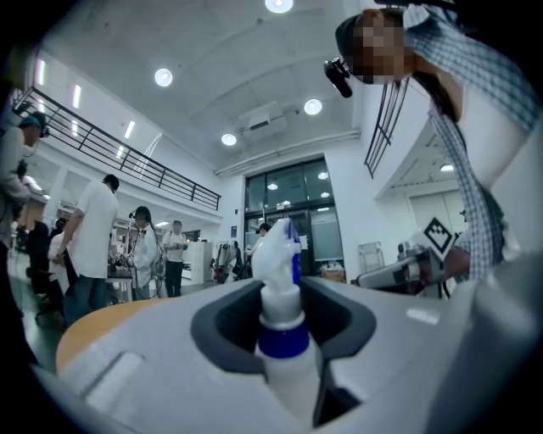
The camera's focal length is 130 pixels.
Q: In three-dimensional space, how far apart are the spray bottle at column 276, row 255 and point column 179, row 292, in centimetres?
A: 295.0 cm
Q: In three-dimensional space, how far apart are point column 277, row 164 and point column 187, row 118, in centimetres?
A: 318.1 cm
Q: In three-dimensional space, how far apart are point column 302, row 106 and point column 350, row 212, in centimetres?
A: 317.4 cm
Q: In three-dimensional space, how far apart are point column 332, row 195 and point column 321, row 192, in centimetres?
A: 32.8 cm
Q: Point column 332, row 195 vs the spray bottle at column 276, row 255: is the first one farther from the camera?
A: yes
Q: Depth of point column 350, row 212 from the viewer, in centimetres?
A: 285.9 cm
